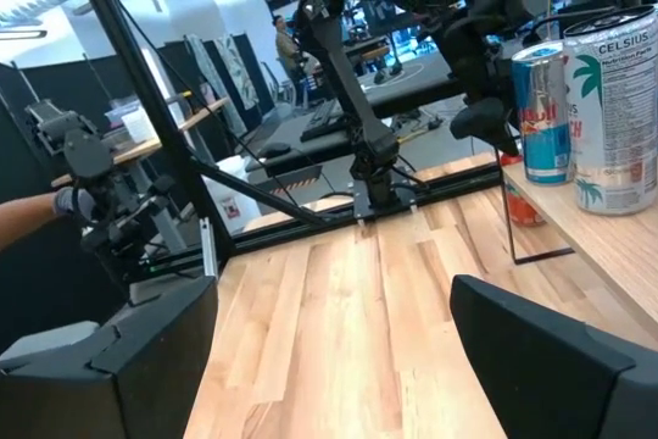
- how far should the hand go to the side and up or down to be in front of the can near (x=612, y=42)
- It needs 8.2 inches to the right and 3.1 inches up.
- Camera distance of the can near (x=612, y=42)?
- Depth: 10.7 inches.
